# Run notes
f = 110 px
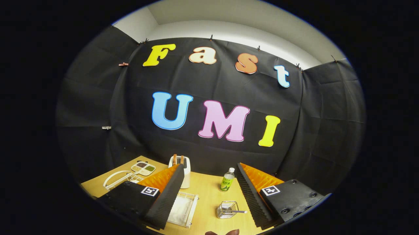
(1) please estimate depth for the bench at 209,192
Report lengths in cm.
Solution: 49.3
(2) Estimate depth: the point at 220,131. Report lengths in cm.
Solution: 77.7
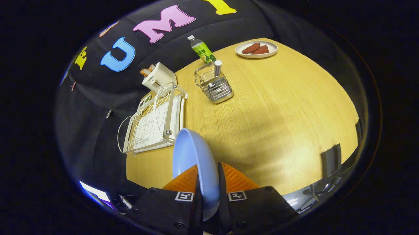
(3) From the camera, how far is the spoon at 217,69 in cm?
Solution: 18.8
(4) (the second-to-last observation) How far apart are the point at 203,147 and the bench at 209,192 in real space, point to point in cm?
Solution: 38.6
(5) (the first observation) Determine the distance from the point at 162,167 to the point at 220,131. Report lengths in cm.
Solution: 54.2
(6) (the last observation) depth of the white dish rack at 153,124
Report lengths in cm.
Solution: 44.6
